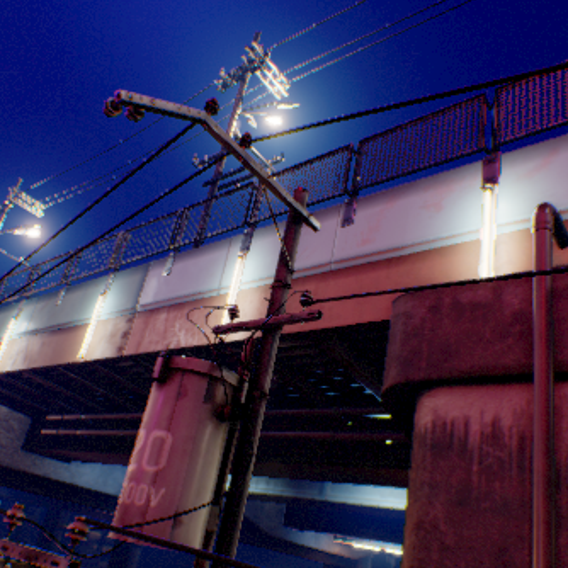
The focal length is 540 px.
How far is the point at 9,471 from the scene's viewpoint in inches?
831

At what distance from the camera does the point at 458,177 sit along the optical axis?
8.79 meters

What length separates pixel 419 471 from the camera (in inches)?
240

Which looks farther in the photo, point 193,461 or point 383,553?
point 383,553

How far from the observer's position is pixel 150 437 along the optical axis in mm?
4616

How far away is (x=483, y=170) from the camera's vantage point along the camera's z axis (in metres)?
8.50

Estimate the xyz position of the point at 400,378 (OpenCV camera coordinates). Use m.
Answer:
(1.43, 1.20, 6.71)

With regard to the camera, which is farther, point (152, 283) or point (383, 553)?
point (383, 553)

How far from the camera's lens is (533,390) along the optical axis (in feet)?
18.0

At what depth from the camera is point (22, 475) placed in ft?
70.5

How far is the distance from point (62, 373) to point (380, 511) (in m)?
10.8

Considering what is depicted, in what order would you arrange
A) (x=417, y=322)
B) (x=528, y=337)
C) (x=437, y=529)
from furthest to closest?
(x=417, y=322), (x=528, y=337), (x=437, y=529)

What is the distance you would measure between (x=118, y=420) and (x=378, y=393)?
10003mm

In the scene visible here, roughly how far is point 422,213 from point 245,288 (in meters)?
3.75

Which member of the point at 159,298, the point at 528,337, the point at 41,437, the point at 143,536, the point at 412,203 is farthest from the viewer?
the point at 41,437

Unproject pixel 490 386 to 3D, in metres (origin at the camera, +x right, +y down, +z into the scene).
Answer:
(2.29, 1.17, 6.04)

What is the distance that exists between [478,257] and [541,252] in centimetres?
170

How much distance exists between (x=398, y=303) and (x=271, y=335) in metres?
2.14

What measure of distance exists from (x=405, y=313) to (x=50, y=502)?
166ft

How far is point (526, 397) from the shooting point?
18.9ft

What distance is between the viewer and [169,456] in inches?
177

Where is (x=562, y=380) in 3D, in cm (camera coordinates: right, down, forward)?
(286, 101, 562)

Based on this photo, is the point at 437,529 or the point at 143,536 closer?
the point at 143,536
